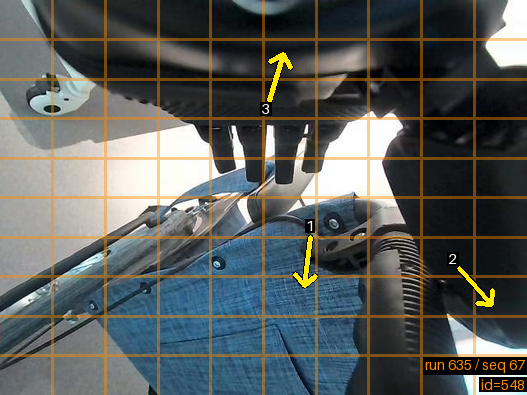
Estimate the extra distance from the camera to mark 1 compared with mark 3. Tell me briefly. It's 0.10 m farther away.
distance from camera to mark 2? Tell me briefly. It's 0.06 m away.
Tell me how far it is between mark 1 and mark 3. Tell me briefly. Close to 0.13 m.
